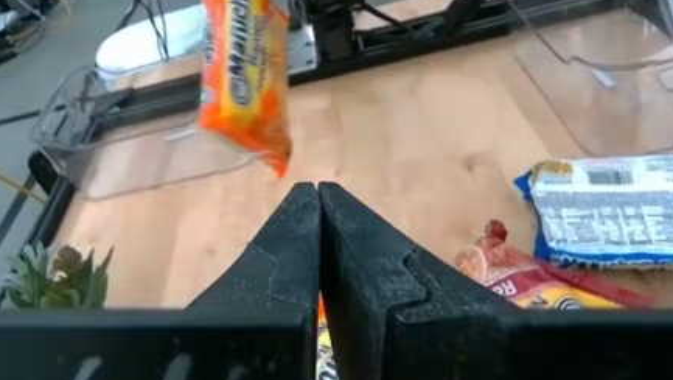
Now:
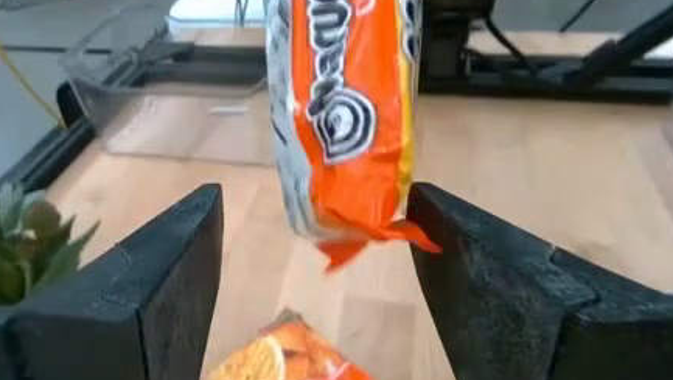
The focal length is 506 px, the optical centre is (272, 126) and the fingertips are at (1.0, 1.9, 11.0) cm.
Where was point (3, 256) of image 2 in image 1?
[53, 291]
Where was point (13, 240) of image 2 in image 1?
[50, 281]
